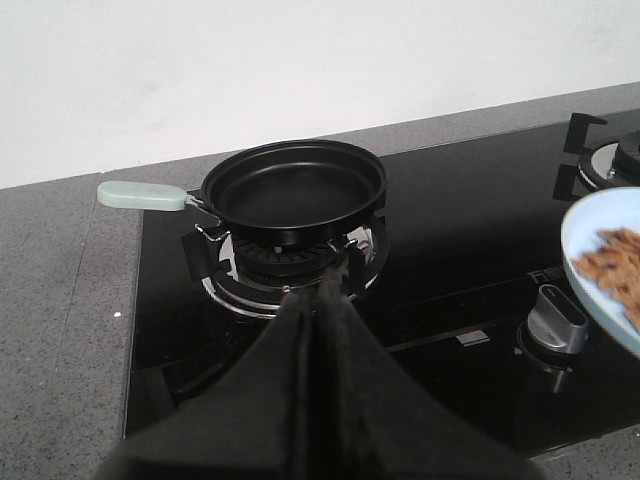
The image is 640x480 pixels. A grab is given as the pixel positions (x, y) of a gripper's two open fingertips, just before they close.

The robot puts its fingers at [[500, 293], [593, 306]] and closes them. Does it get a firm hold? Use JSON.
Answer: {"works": false, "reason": "slips"}

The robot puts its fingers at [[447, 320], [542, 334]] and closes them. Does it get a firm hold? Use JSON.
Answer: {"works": false, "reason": "finger_hits_object"}

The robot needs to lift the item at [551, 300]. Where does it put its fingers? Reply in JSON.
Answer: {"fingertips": [[502, 316], [610, 358]]}

